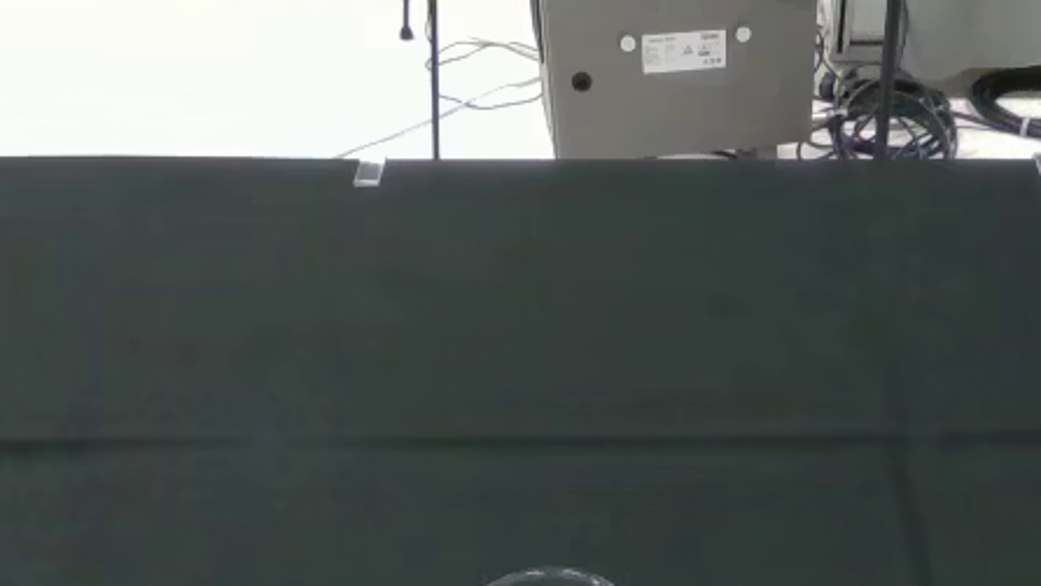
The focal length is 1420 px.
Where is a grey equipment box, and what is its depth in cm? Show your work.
Location: (671, 45)
Opposite edges: (540, 47), (813, 47)
Apparent size = 813 - 540 = 273 px
Actual size ≈ 39.2 cm
Distance from the camera = focal length · actual size / apparent size = 1420 · 39.2 / 273 = 203.9 cm
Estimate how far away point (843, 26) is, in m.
2.405
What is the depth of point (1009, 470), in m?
0.790
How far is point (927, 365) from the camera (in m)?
0.864
